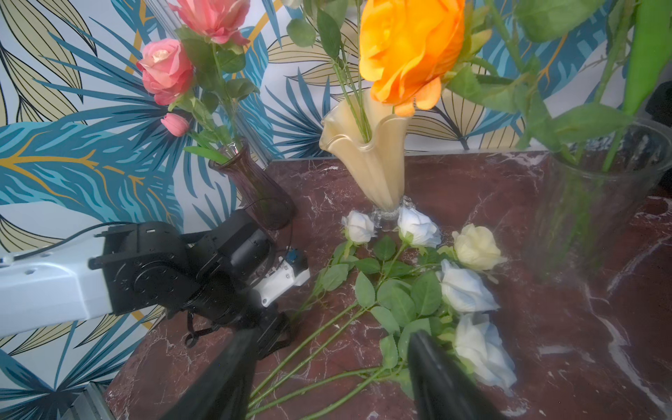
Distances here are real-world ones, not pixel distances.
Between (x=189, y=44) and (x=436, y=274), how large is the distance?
17.69 inches

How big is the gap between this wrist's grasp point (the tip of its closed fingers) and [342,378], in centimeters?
32.3

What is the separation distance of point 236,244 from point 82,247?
0.13 m

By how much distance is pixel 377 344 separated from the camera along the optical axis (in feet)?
1.20

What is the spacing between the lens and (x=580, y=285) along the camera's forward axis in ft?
1.03

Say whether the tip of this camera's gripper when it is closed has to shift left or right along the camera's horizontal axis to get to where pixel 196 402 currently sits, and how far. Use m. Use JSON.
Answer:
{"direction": "left", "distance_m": 0.035}

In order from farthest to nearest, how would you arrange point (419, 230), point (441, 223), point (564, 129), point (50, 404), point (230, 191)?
point (230, 191), point (50, 404), point (441, 223), point (419, 230), point (564, 129)

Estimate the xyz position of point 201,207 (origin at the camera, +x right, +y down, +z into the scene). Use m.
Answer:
(-0.402, 0.001, 0.737)

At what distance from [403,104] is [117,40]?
72.8cm

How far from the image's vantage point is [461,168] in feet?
1.67

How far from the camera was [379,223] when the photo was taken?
49.4 cm

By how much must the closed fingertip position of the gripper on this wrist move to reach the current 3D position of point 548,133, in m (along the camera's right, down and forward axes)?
(0.151, -0.098, 0.068)

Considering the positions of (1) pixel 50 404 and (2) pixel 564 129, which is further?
(1) pixel 50 404

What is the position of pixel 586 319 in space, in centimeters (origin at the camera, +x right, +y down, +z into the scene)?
(31.7, 13.0, 29.1)

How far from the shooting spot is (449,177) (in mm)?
505

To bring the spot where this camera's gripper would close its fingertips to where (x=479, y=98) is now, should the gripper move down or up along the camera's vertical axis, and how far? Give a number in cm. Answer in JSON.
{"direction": "up", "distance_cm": 11.6}

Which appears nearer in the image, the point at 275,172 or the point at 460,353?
the point at 460,353

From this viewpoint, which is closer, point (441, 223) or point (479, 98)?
point (479, 98)

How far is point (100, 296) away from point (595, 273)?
566mm

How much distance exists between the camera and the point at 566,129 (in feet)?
0.59

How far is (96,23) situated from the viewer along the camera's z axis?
51.5 cm

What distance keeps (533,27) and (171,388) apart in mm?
697

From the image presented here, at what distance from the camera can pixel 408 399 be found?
31.1cm

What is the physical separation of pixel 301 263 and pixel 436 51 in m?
0.33

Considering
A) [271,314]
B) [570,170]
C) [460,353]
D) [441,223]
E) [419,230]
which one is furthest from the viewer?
[441,223]

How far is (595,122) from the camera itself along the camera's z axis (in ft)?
0.55

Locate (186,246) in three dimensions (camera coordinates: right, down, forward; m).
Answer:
(-0.179, 0.047, 0.294)
